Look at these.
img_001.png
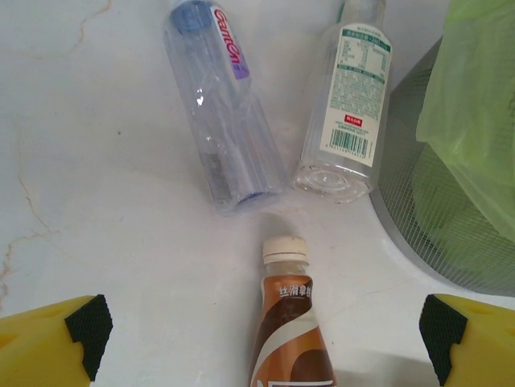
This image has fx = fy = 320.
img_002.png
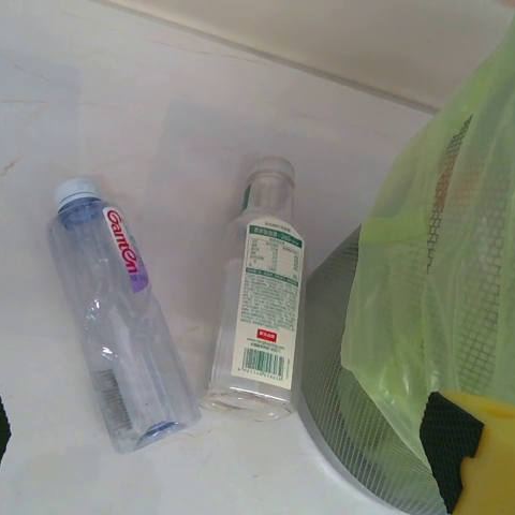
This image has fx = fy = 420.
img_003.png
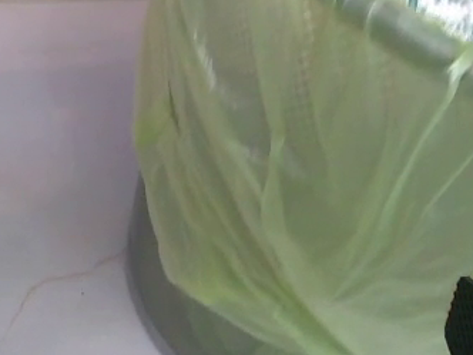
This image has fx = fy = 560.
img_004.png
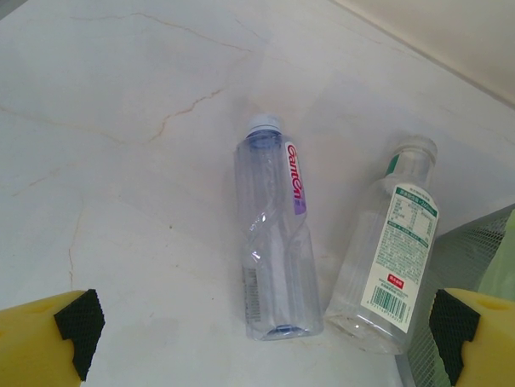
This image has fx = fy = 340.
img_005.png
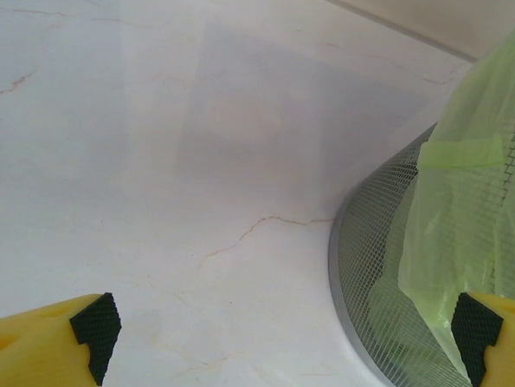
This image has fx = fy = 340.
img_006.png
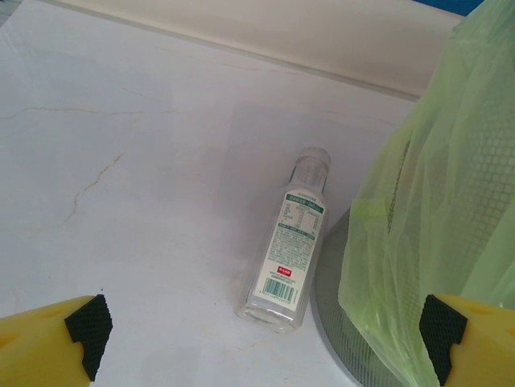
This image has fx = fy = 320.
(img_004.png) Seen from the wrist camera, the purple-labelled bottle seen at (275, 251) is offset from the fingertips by 10 millimeters to the right.
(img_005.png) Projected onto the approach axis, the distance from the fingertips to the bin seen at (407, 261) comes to 72 millimeters.
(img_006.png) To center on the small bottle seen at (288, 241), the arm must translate right.
